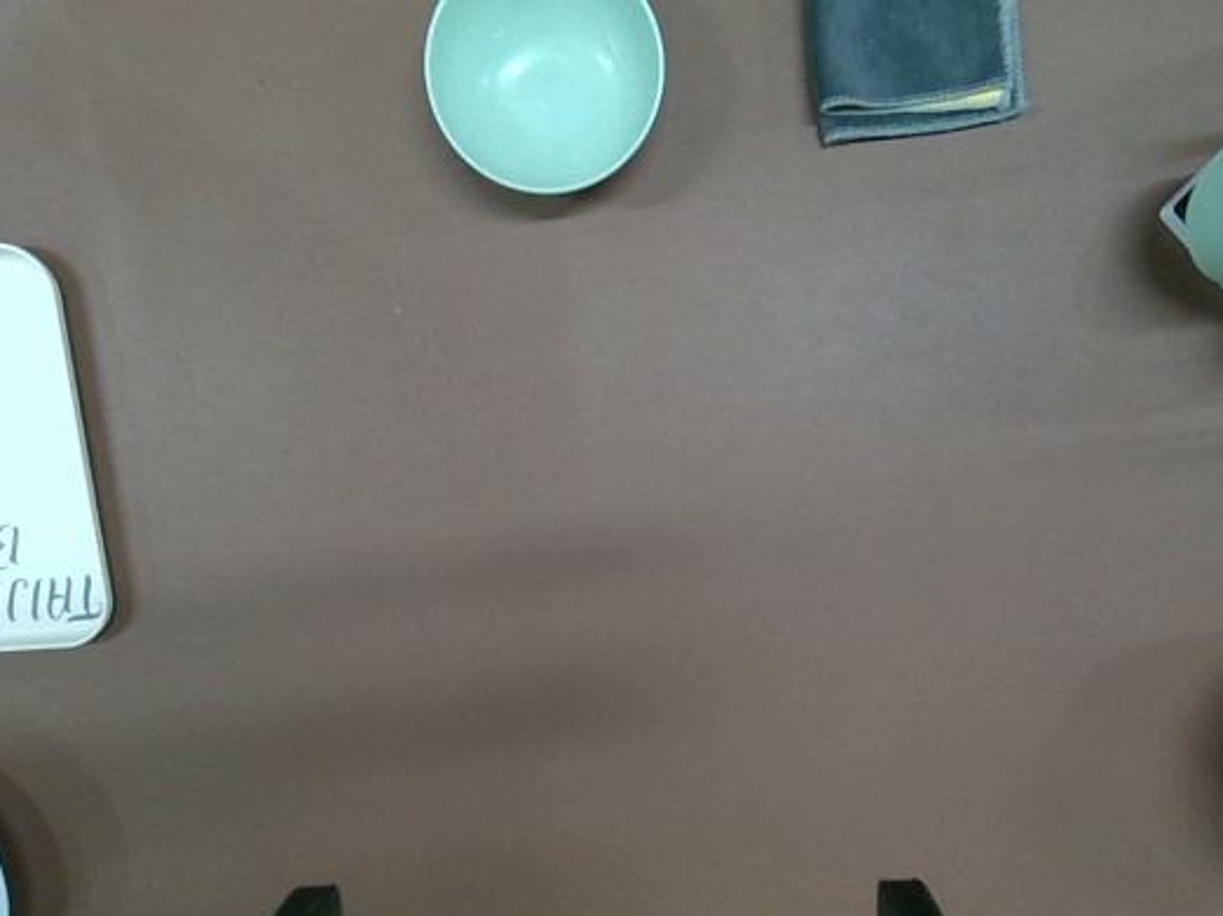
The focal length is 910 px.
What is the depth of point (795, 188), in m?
0.555
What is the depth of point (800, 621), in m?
0.602
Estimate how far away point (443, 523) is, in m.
0.601
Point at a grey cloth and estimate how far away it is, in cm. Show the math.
Location: (898, 69)
Edge pixels: (811, 73), (1018, 51)
Apparent span = √((1018 - 811)² + (73 - 51)²) = 208 px
Real span ≈ 12.2 cm
Distance from the camera = focal length · real span / apparent span = 910 · 12.2 / 208 = 53.4 cm
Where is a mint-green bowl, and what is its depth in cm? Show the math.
Location: (544, 87)
Edge pixels: (429, 97), (659, 97)
Apparent span = 659 - 429 = 230 px
Real span ≈ 13.3 cm
Distance from the camera = focal length · real span / apparent span = 910 · 13.3 / 230 = 52.6 cm
